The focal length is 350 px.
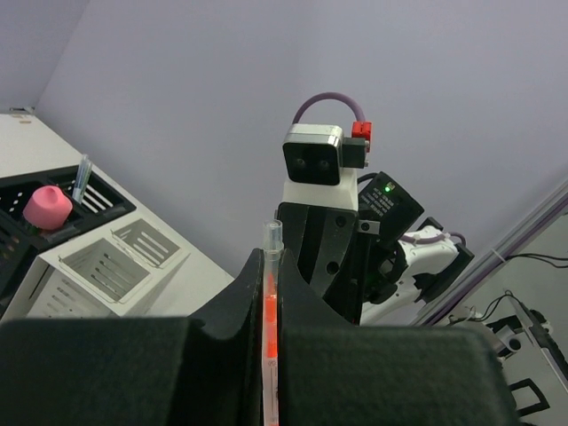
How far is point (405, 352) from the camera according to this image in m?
0.033

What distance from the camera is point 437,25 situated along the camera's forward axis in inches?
25.90

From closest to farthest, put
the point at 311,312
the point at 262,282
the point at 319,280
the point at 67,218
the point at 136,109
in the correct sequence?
the point at 311,312 < the point at 262,282 < the point at 319,280 < the point at 67,218 < the point at 136,109

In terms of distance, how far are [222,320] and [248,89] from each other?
73.6 centimetres

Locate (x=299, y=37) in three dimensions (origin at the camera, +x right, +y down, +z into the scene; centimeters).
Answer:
(2.1, -36.5, 70.6)

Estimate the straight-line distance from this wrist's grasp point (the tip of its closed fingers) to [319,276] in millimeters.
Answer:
82

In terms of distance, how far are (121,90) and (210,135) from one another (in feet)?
0.775

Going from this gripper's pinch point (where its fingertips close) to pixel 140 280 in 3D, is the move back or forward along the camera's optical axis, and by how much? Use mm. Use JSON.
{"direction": "forward", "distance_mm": 271}

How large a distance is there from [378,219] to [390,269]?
85 mm

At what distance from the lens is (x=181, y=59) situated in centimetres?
75.5

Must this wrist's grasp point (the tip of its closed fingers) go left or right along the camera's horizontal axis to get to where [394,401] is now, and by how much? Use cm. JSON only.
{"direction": "right", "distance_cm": 1.7}

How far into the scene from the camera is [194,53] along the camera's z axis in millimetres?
749

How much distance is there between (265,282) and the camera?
108 millimetres

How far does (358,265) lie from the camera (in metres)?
0.259

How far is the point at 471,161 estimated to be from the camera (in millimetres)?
707

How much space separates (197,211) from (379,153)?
44.1cm

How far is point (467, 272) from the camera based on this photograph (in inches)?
29.19

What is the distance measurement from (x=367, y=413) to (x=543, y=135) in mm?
829

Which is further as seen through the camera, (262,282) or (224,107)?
(224,107)

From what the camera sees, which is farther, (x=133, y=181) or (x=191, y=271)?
(x=133, y=181)

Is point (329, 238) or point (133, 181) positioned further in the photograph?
point (133, 181)

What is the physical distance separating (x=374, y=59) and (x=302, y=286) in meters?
0.699

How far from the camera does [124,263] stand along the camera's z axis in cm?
44.1

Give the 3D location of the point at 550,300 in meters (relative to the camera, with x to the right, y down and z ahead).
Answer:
(1.292, 0.419, 1.690)

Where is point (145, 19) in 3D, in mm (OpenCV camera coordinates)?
(-316, -428, 748)

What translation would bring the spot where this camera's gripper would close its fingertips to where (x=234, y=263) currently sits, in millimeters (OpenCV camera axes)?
(-126, 91, 699)

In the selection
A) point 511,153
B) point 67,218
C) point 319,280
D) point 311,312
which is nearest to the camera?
point 311,312
